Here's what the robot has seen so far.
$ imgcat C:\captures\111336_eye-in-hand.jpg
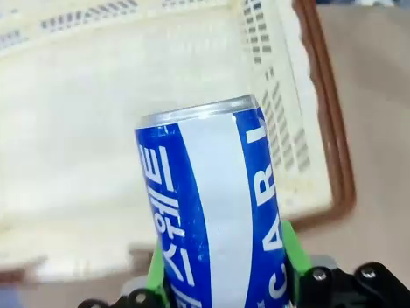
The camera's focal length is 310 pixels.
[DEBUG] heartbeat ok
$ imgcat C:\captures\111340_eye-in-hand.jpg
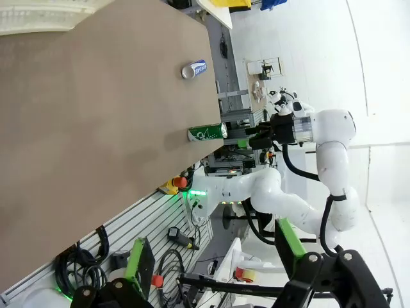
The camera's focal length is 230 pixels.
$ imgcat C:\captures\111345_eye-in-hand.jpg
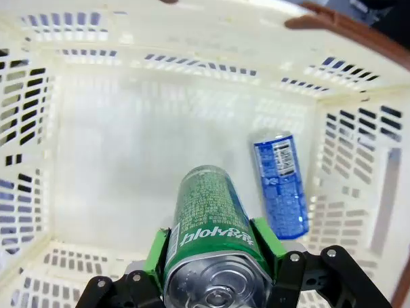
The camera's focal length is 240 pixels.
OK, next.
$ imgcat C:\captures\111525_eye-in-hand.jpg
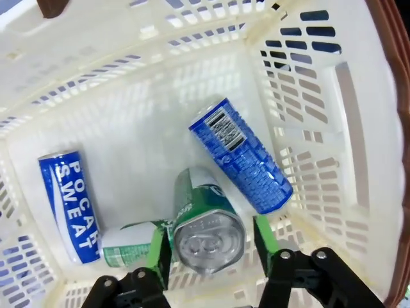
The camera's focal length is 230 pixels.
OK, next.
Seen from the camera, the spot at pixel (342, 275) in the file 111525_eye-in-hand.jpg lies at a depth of 3.2 inches.
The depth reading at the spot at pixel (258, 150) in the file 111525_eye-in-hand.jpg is 9.2 inches.
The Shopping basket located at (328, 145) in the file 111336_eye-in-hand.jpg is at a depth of 8.4 inches.
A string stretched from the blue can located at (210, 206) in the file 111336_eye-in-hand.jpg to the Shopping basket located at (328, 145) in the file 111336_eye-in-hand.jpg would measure 5.6 inches.
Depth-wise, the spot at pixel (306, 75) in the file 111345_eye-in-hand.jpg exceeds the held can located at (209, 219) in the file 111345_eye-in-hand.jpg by 4.3 inches.
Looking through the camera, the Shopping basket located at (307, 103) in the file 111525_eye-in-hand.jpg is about 7.0 inches away.
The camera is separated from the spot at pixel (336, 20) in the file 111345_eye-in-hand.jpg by 4.7 inches.
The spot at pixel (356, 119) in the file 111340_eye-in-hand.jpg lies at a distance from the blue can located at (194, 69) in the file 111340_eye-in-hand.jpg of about 157.5 inches.
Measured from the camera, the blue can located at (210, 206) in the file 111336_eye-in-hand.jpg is 4.0 inches away.
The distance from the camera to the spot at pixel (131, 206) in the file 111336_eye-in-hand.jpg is 15.2 inches.
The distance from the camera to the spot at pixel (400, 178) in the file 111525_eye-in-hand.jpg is 3.8 inches.
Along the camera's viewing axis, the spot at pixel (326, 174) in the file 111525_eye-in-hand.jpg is 7.3 inches out.
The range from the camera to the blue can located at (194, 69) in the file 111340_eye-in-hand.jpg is 29.1 inches.
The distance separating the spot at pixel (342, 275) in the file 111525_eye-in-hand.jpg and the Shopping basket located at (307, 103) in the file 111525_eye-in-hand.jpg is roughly 5.6 inches.
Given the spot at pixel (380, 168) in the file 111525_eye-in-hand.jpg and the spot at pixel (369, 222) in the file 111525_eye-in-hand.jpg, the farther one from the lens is the spot at pixel (369, 222) in the file 111525_eye-in-hand.jpg.
